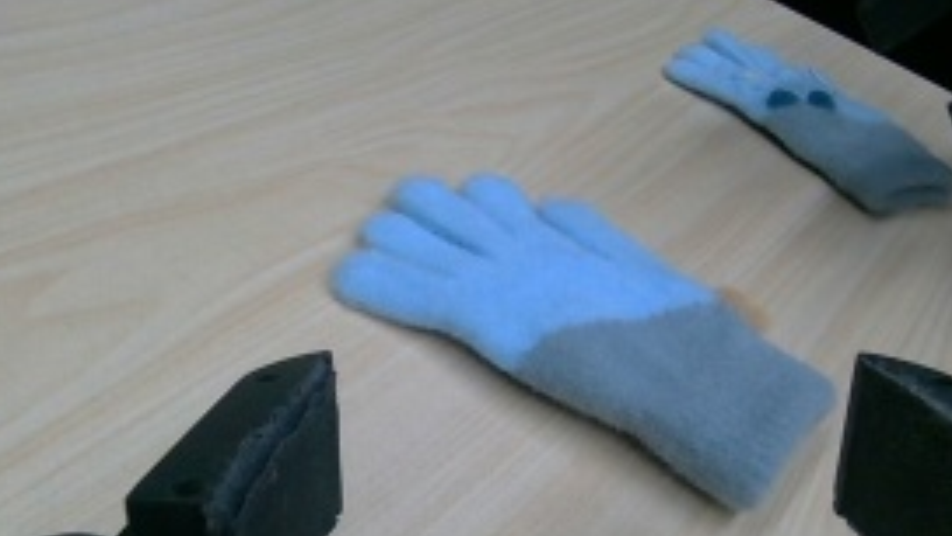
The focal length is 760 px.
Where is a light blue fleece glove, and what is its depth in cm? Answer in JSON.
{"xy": [484, 268], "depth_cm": 20.7}
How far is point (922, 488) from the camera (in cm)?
8.6
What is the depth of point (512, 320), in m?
0.192
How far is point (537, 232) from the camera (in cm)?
22.4
